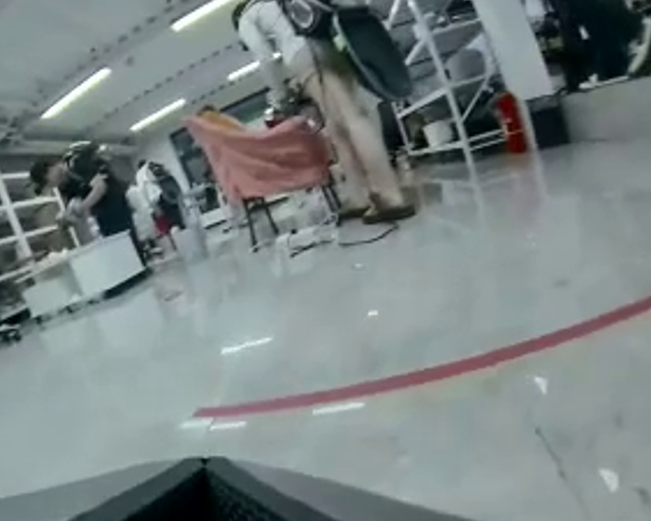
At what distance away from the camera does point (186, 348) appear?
80.5 cm

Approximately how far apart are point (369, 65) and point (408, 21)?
2458 mm

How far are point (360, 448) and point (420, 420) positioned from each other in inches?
3.02

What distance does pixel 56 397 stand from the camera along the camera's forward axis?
687 millimetres

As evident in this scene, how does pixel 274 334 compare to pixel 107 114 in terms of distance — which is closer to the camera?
pixel 274 334

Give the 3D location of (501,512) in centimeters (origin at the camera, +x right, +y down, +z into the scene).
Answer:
(16.0, 20.0, 25.3)

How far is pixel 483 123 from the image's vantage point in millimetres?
2877

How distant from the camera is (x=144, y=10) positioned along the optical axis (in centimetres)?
330.6

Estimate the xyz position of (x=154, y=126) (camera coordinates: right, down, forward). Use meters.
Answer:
(-2.448, -2.096, 4.655)

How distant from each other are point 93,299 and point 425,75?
11.916 ft

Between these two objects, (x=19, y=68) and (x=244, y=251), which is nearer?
(x=244, y=251)

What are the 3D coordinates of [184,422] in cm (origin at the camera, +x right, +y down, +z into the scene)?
(-21.2, 26.0, 48.5)

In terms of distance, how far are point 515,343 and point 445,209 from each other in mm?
1071

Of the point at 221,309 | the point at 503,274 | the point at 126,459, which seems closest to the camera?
the point at 126,459

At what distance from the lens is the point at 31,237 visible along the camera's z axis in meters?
3.520

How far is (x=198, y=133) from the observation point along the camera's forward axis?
1.861 meters

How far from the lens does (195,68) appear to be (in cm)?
442.3

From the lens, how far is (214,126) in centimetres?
182.5

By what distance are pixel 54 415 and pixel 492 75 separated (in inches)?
130.97

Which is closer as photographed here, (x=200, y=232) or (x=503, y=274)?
(x=503, y=274)

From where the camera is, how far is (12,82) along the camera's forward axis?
9.639ft

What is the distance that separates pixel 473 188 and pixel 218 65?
165.34 inches

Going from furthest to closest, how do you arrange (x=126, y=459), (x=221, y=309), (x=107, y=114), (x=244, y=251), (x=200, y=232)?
(x=107, y=114) → (x=200, y=232) → (x=244, y=251) → (x=221, y=309) → (x=126, y=459)
